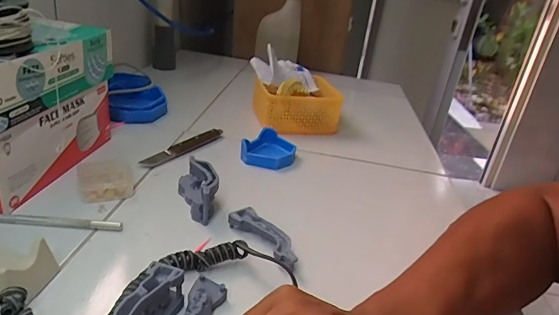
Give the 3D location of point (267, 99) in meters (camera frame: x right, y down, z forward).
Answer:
(-0.018, -0.088, 0.615)

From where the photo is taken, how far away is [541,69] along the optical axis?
182.4 cm

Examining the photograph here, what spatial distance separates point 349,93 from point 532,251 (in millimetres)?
724

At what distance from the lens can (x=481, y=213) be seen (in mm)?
378

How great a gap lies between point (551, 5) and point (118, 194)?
215.4cm

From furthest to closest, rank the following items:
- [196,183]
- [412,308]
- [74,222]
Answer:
1. [196,183]
2. [74,222]
3. [412,308]

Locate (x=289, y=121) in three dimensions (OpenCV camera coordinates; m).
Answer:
(0.015, -0.056, 0.643)

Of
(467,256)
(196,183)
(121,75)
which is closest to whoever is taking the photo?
(467,256)

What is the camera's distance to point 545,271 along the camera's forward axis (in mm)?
345

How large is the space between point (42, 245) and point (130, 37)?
0.536m

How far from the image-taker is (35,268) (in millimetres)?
312

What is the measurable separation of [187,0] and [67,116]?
0.559m

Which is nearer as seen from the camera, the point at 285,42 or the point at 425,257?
the point at 425,257

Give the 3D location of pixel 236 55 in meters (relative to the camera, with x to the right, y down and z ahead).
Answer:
(-0.112, -0.262, 1.045)

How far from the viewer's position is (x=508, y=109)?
6.042 feet

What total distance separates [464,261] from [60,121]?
41.5 centimetres

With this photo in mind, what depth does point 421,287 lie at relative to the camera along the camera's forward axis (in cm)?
30.6

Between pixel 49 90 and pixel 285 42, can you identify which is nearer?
pixel 49 90

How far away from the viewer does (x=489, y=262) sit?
330 millimetres

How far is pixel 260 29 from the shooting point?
3.124 ft

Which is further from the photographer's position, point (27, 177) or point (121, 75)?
point (121, 75)

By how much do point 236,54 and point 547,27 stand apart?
163.6cm

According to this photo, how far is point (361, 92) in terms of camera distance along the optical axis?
100.8cm
